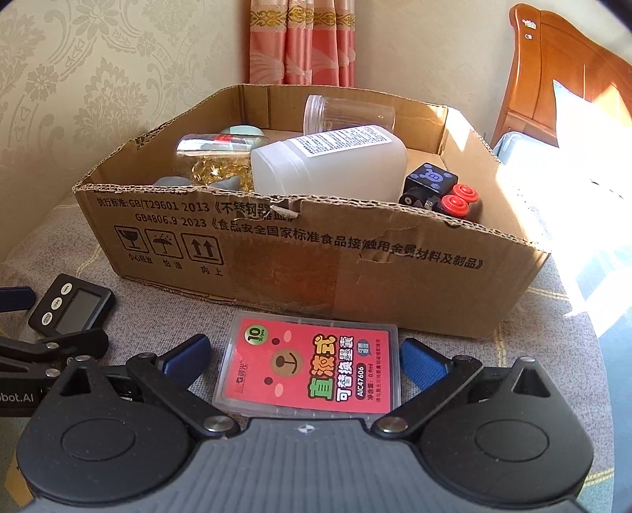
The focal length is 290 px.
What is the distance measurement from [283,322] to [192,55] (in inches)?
22.63

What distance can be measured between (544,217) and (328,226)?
314 millimetres

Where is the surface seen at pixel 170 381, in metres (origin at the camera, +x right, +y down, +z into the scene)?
(-0.038, 0.031, 0.072)

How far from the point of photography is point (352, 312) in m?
0.15

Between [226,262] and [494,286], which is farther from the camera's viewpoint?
[226,262]

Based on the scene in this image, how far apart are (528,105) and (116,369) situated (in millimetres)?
1376

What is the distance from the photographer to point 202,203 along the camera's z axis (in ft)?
0.39

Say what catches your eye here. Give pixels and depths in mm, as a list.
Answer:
- white plastic bottle (332,164): 138 mm
- cardboard box (308,253): 126 mm
- red label (312,369): 137 mm
- black cube (429,184): 183 mm

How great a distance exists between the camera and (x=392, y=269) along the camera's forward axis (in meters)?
0.12

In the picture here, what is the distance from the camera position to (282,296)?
154 millimetres

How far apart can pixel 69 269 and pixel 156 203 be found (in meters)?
0.14

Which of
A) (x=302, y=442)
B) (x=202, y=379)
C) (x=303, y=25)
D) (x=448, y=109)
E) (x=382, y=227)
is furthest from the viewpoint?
(x=303, y=25)

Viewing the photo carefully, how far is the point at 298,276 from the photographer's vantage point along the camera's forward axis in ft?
0.46

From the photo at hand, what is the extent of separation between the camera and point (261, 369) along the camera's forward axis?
5.44 inches

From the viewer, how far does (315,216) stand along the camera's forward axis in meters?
0.11

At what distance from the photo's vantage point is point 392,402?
0.12m

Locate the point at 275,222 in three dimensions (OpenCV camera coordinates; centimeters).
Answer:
(-1.3, -2.0, 11.8)

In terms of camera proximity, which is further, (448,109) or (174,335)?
(448,109)
